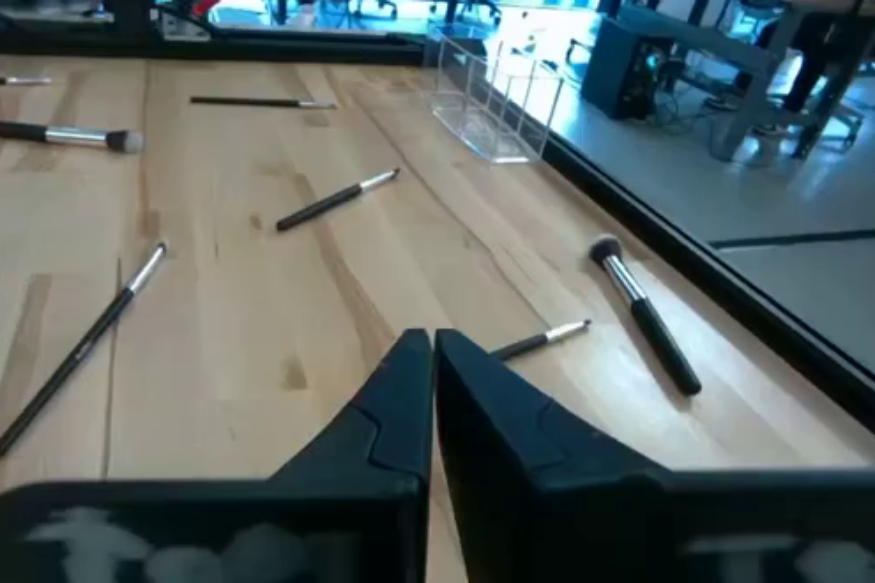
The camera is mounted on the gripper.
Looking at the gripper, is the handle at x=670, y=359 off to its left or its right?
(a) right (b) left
(a) right
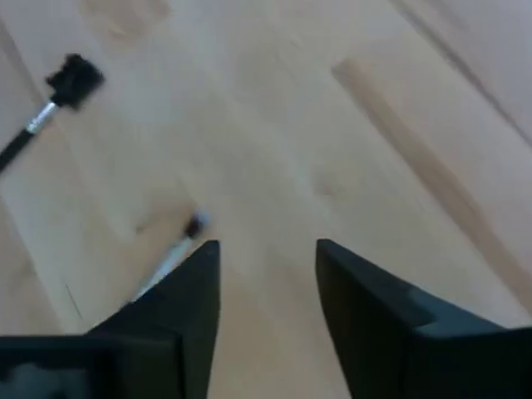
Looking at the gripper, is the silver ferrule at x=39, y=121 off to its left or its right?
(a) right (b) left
(b) left
